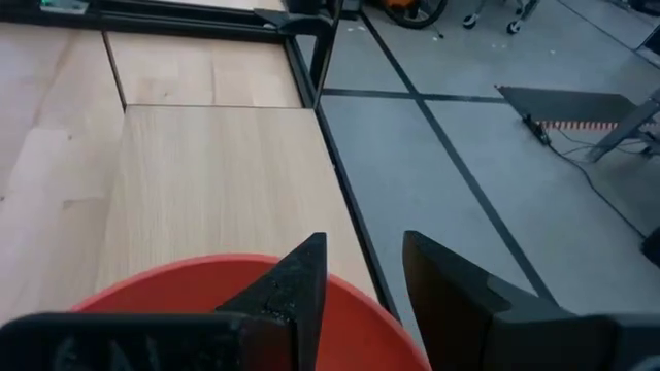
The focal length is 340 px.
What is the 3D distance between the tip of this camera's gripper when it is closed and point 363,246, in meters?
0.21

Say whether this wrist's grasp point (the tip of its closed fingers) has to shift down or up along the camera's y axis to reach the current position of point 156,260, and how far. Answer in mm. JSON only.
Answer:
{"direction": "down", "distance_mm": 35}

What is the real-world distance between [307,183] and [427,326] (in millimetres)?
246

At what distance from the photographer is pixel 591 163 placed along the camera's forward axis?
210.3 centimetres

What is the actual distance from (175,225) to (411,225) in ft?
4.28

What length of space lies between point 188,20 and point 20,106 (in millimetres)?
260

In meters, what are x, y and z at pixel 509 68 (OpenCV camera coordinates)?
(1.492, -1.001, 2.759)

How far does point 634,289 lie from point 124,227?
2.04 meters

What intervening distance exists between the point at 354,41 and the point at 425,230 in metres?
1.67

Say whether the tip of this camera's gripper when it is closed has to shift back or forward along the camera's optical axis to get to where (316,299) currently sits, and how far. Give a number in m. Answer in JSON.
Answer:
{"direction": "back", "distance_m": 0.029}

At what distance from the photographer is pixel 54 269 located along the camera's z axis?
263 mm

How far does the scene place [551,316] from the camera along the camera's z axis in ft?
0.18

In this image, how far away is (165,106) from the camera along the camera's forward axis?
0.34 m

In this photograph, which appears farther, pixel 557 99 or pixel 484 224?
pixel 557 99

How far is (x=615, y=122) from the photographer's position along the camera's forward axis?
8.245 ft

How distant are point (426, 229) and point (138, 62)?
50.59 inches

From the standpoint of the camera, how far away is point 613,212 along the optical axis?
1837 mm

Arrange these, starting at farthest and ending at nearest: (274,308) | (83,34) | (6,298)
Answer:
(83,34) > (6,298) > (274,308)

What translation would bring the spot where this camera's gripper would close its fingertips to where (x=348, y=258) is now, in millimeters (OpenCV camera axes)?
(4, 41, 173)

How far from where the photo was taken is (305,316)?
2.67 inches

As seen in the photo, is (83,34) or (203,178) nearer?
(203,178)

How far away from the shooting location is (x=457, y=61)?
2.65 metres

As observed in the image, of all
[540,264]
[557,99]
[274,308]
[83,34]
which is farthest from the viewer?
[557,99]

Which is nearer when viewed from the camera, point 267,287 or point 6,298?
point 267,287

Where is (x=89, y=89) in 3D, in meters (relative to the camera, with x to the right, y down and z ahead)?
(-0.293, -0.120, 0.398)

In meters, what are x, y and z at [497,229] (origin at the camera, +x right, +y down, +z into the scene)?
(0.789, 0.195, 1.573)

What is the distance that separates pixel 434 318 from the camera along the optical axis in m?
0.08
